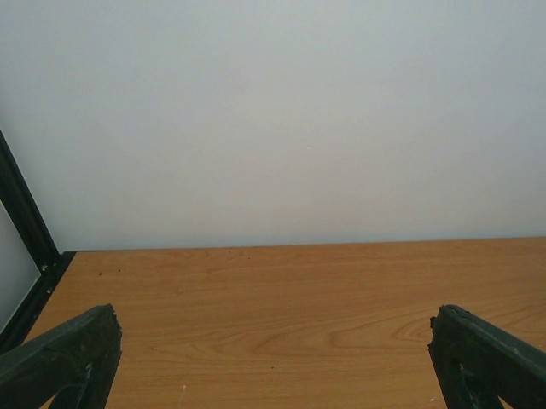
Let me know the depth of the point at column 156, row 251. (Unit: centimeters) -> about 59.5 cm
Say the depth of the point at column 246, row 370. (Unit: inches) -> about 16.6 in
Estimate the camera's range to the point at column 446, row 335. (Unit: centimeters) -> about 8.4 cm
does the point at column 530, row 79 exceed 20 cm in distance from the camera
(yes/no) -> yes
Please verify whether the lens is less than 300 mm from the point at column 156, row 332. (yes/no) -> no
